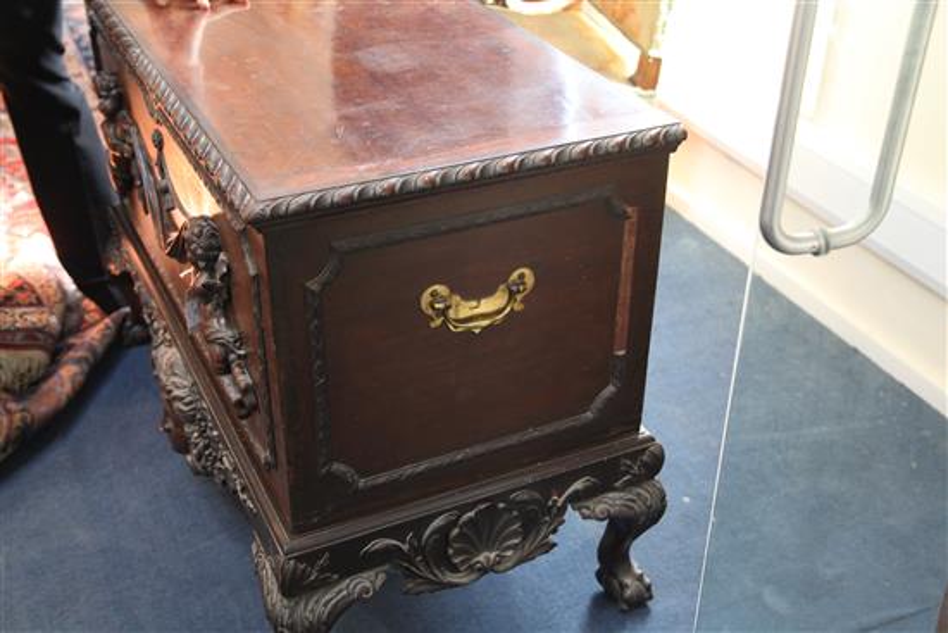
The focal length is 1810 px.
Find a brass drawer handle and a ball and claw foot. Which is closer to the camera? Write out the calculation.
Brass drawer handle: pixel (476, 307), depth ≈ 226.7 cm
Ball and claw foot: pixel (623, 535), depth ≈ 263.0 cm
Depths: 226.7 < 263.0
Closer to the camera: brass drawer handle
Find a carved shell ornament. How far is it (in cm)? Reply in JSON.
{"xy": [480, 538], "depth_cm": 244.1}
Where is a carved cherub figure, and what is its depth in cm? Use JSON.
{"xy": [214, 307], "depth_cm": 233.9}
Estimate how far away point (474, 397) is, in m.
2.340
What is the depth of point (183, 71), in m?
2.433
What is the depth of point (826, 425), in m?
2.548
